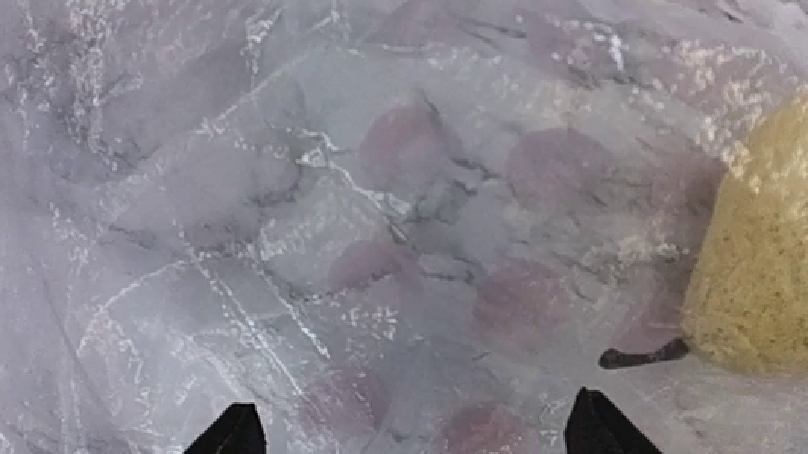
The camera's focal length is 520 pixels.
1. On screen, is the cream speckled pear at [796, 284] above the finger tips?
Yes
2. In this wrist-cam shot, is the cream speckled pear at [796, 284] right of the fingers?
Yes
